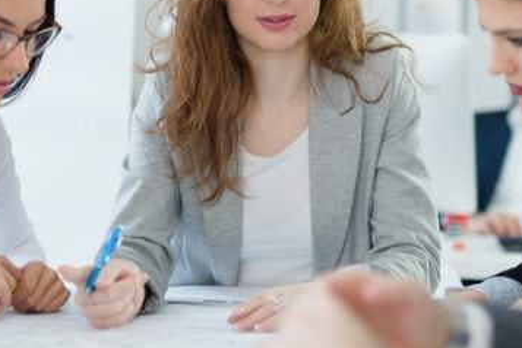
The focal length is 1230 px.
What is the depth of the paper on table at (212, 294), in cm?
201.2
